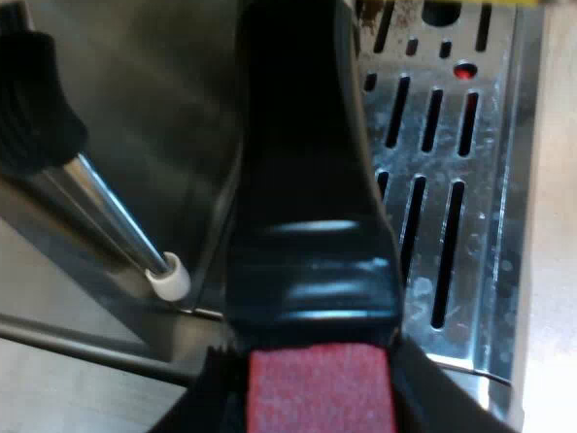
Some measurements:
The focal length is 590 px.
Could you figure out which of the spot at pixel (352, 82) and the spot at pixel (66, 376) is farther away? -> The spot at pixel (66, 376).
please estimate depth for the spot at pixel (79, 177)
Roughly is fine. -> About 15 centimetres.
Give me the depth of the spot at pixel (426, 265). Roughly is fine. -> About 23 centimetres.
I need to know which of the spot at pixel (107, 352) and the spot at pixel (390, 297) is farther from the camera. -> The spot at pixel (107, 352).
Camera distance of the spot at pixel (554, 393)? Roughly is fine. -> About 25 centimetres.
